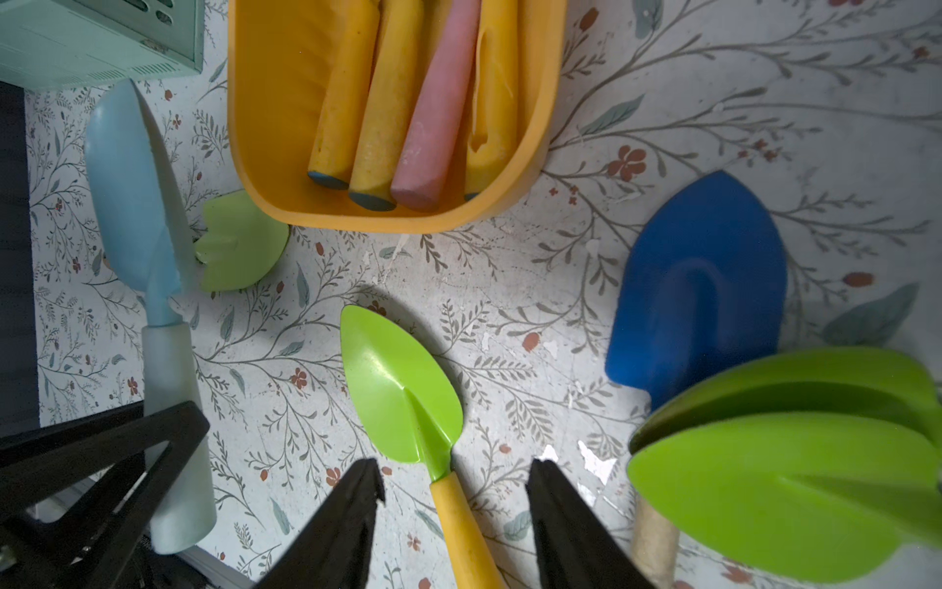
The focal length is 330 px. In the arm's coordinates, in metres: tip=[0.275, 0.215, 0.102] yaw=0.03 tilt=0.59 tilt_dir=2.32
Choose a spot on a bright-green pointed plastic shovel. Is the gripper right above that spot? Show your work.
Bright-green pointed plastic shovel: at (400, 387)
Going straight down, the gripper lands at: (529, 381)
Gap right in the picture ≈ -0.081 m
Gap up in the picture ≈ -0.013 m
Picture right, in the arm's axes = (cos(yaw), sin(yaw)) = (cos(0.03), sin(0.03)) = (1.000, 0.030)
Picture up, in the arm's axes = (-sin(yaw), cos(yaw)) = (-0.030, 1.000)
Move = gap right × picture right + gap up × picture up = -0.081 × (1.000, 0.030) + (-0.013) × (-0.030, 1.000) = (-0.081, -0.015) m
Goal = tip + move = (0.275, 0.215) + (-0.081, -0.015) = (0.194, 0.200) m
Length of the move = √((-0.081)² + (-0.015)²) = 0.082 m
Lined up (within 0.02 m)? 0.082 ≥ 0.02, so no
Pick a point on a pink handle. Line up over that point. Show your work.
Pink handle: at (423, 160)
Going straight down, the gripper lands at: (529, 381)
Gap right in the picture ≈ -0.042 m
Gap up in the picture ≈ 0.105 m
Picture right, in the arm's axes = (cos(yaw), sin(yaw)) = (cos(0.03), sin(0.03)) = (1.000, 0.030)
Picture up, in the arm's axes = (-sin(yaw), cos(yaw)) = (-0.030, 1.000)
Move = gap right × picture right + gap up × picture up = -0.042 × (1.000, 0.030) + 0.105 × (-0.030, 1.000) = (-0.045, 0.104) m
Goal = tip + move = (0.275, 0.215) + (-0.045, 0.104) = (0.230, 0.319) m
Length of the move = √((-0.045)² + 0.104²) = 0.113 m
Already lined up (within 0.02 m)? 0.113 ≥ 0.02, so no
